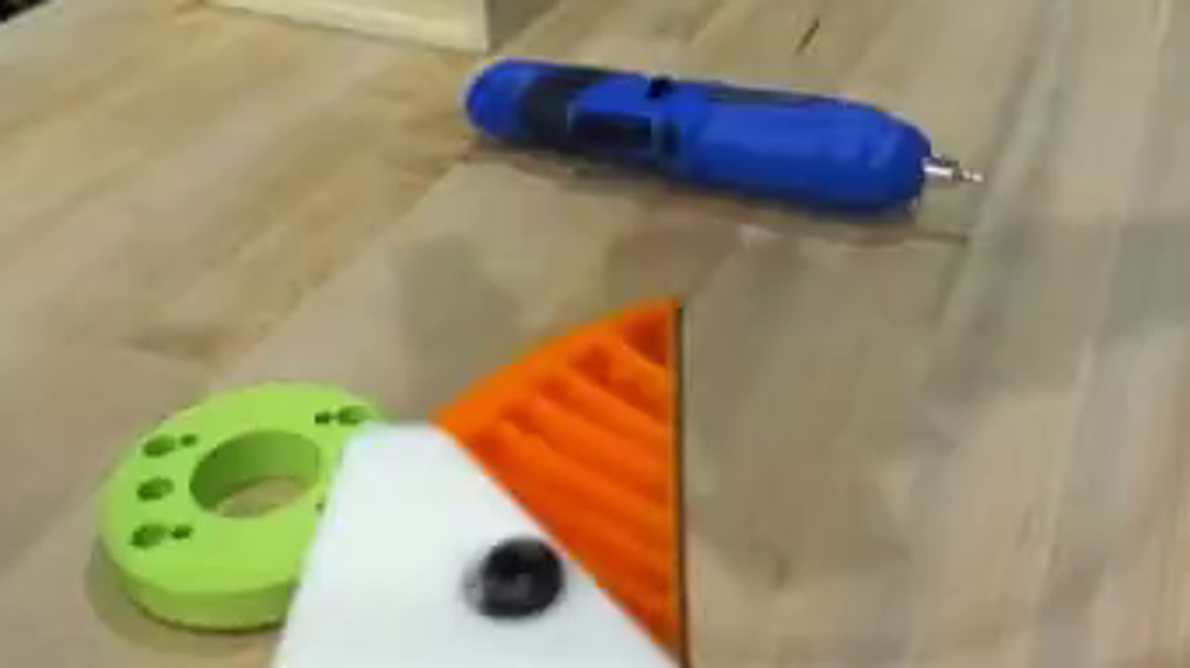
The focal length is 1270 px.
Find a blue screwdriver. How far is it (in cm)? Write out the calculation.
Location: (813, 152)
Edges: (466, 102), (979, 175)
Size in pixels = √((979 - 466)² + (175 - 102)²) = 518 px
Actual size ≈ 23.0 cm
Distance = focal length · actual size / size in pixels = 1270 · 23.0 / 518 = 56.4 cm
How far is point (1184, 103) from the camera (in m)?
0.620
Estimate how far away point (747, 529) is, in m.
0.387
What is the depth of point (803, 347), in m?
0.461
